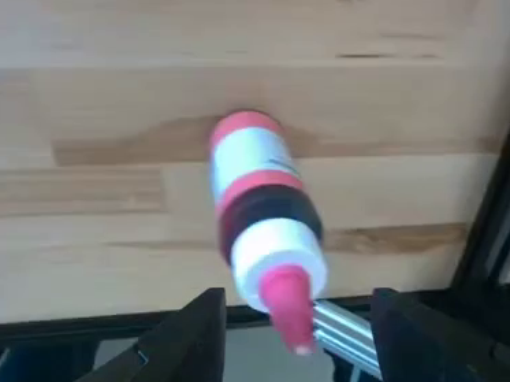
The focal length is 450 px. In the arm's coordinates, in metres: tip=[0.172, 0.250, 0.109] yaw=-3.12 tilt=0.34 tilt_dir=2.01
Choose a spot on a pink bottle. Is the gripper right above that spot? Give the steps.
Pink bottle: pixel (267, 200)
Where the gripper would land: (273, 186)
Offset right in the image ≈ -0.003 m
Offset up in the image ≈ -0.002 m
Image right, in the arm's axes = (cos(yaw), sin(yaw)) = (cos(-3.12), sin(-3.12)) = (-1.000, -0.022)
Image up, in the arm's axes = (-sin(yaw), cos(yaw)) = (0.022, -1.000)
Move = offset right · image right + offset up · image up = -0.003 · (-1.000, -0.022) + (-0.002) · (0.022, -1.000) = (0.003, 0.002) m
Target = tip + move = (0.172, 0.250) + (0.003, 0.002) = (0.175, 0.252) m
Length of the move = √(0.003² + 0.002²) = 0.004 m
Lined up (within 0.02 m)? 0.004 < 0.02, so yes
